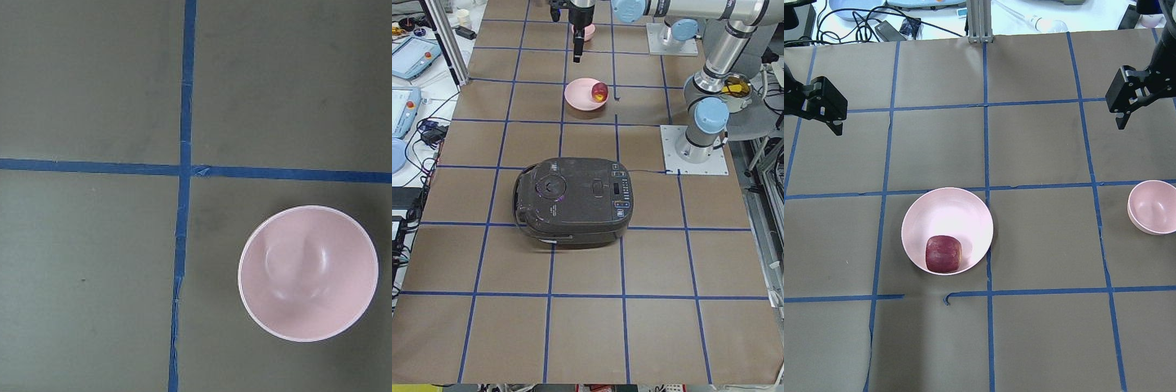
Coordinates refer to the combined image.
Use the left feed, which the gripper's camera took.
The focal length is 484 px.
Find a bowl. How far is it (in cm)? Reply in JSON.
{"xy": [309, 273], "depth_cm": 46.4}
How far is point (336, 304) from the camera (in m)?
0.444
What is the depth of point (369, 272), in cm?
41.6
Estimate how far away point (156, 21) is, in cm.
42.3
